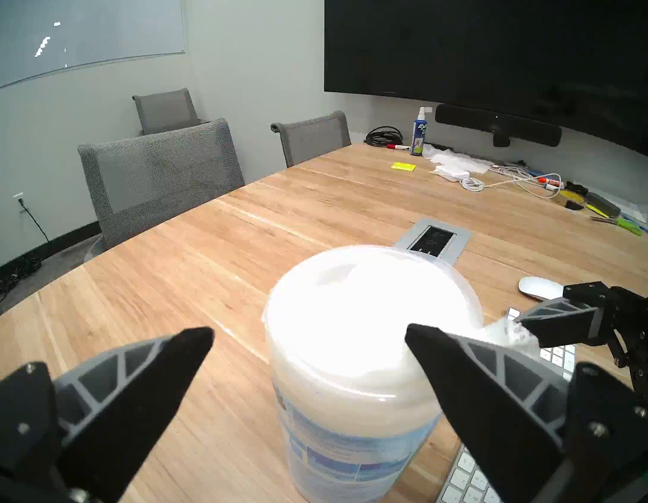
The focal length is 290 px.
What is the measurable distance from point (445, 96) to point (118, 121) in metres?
2.090

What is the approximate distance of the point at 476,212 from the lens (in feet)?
2.399

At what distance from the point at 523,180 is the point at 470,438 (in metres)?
1.149

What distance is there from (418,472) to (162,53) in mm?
2659

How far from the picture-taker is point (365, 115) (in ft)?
4.694

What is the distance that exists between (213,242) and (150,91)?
2.048 m

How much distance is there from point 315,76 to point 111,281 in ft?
4.796

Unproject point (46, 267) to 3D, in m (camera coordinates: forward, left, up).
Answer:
(1.627, 1.881, -0.105)

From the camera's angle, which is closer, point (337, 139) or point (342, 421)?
point (342, 421)

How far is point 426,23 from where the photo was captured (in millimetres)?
968

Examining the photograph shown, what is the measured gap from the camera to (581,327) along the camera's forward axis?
0.566 ft

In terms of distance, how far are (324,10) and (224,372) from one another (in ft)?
4.882

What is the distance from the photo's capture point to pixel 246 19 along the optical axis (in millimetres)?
1563

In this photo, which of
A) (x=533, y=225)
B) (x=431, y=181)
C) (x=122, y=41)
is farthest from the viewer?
(x=122, y=41)

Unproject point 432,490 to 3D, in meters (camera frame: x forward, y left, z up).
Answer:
(0.237, -0.103, -0.223)

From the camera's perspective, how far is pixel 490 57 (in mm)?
903

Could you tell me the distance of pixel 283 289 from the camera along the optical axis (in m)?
0.153

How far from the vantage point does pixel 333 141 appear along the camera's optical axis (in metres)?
1.238

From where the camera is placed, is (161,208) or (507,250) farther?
(161,208)

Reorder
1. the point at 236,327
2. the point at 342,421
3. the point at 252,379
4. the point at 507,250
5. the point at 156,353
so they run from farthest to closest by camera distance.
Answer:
the point at 507,250 → the point at 236,327 → the point at 252,379 → the point at 342,421 → the point at 156,353

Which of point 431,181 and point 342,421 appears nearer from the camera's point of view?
point 342,421

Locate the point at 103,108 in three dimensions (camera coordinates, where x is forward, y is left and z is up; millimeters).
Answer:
(1693, 1503, 982)

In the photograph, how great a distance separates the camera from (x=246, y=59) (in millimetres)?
1703
